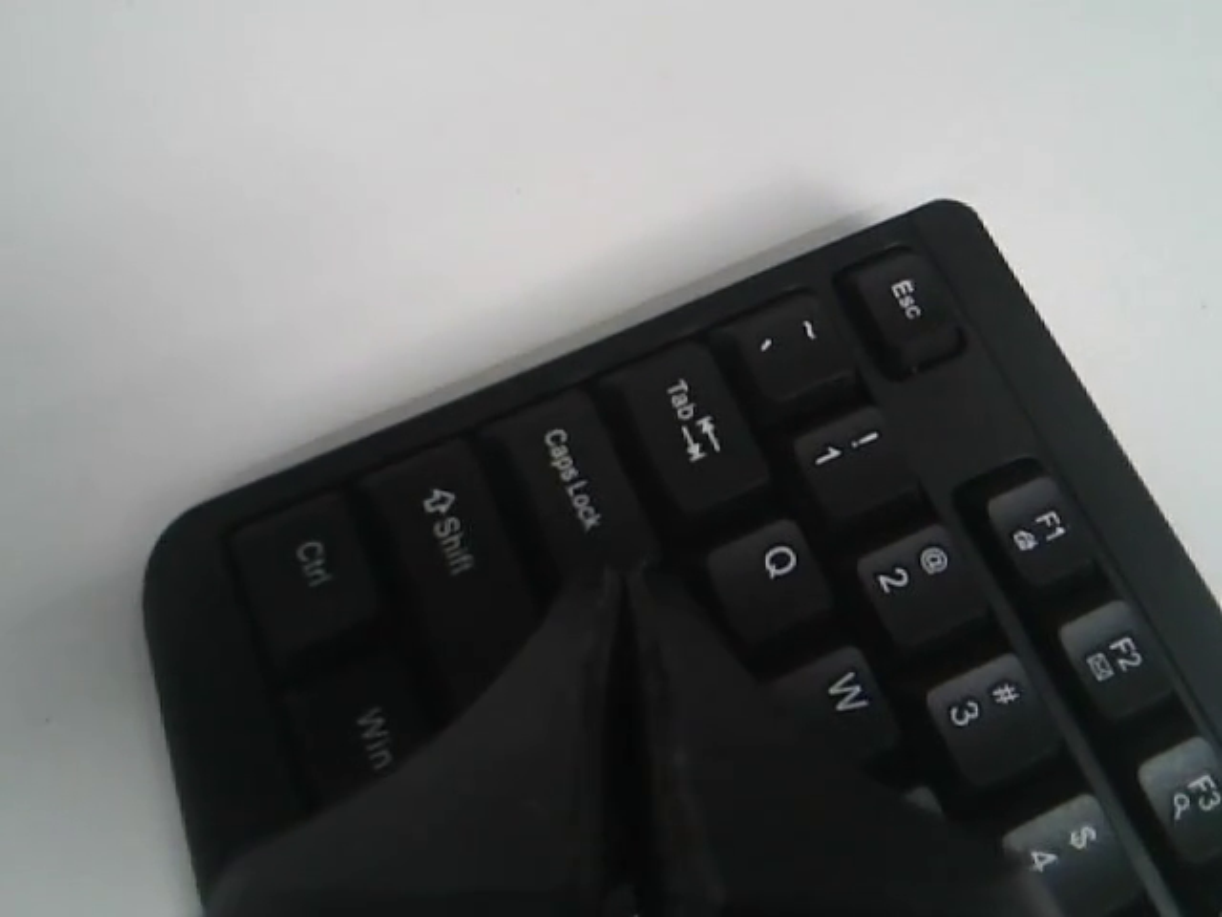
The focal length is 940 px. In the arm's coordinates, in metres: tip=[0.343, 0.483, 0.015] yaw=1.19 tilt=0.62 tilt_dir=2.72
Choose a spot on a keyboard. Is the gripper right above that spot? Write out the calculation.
Keyboard: pixel (854, 440)
Where the gripper would land: (611, 684)
Error right in the image ≈ 0.033 m
Error up in the image ≈ 0.035 m
Image right, in the arm's axes = (cos(yaw), sin(yaw)) = (cos(1.19), sin(1.19)) = (0.372, 0.928)
Image up, in the arm's axes = (-sin(yaw), cos(yaw)) = (-0.928, 0.372)
Move = error right × image right + error up × image up = 0.033 × (0.372, 0.928) + 0.035 × (-0.928, 0.372) = (-0.020, 0.044) m
Goal = tip + move = (0.343, 0.483) + (-0.020, 0.044) = (0.323, 0.527) m
Length of the move = √((-0.020)² + 0.044²) = 0.048 m
Lined up (within 0.02 m)? 0.048 ≥ 0.02, so no
